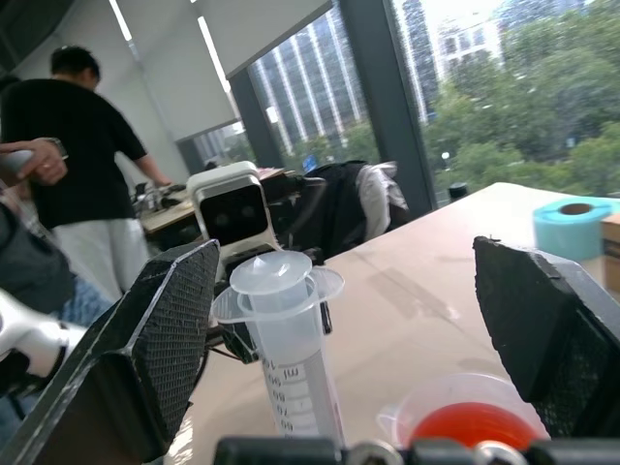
Q1. distance camera the surface at 15,323
A1. 12.0 inches

Q2. In this picture, how far from the camera is the surface at 445,417?
A2. 10.7 inches

Q3. which one is more distant the surface at 271,308 or the surface at 391,16
A3. The surface at 391,16

